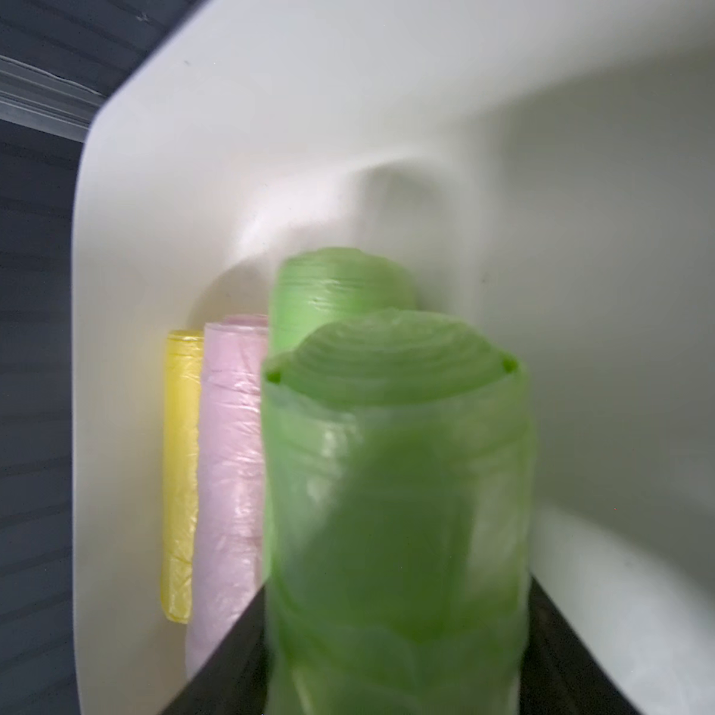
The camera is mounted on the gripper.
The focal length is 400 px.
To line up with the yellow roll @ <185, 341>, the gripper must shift left.
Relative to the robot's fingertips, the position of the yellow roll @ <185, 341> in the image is higher.
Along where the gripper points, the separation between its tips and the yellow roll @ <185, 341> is 0.10 meters.
